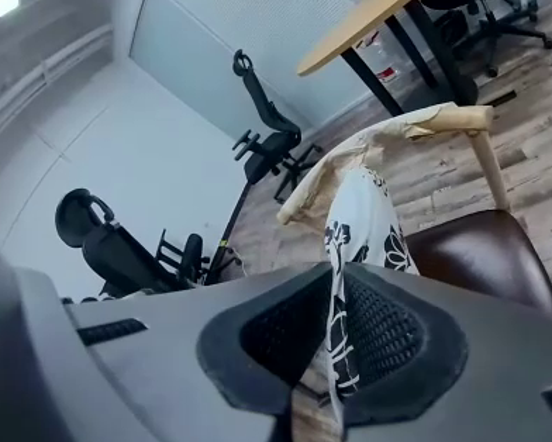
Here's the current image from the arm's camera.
> The point at (463,93) — depth (meters)?
Roughly 0.669 m
> Estimate, in the real 3D scene, the distance from the point at (463,93) to the seat @ (485,249). Give it in meters.
Roughly 0.979 m
> From the camera, how far is the seat @ (485,249) (meters)?
Roughly 0.275 m
> Could you check which is nearer to the camera, the point at (511,289) or the point at (169,117)?
The point at (511,289)
> Work out how far the point at (414,194) is from the camera's viewpoint. Give it in meters.
Roughly 0.889 m
> From where this photo was taken, how far away is the point at (233,204) (meters)?
Roughly 3.010 m
> How far do you reckon the point at (414,194) is from the point at (511,289) (meters)?
Roughly 0.776 m
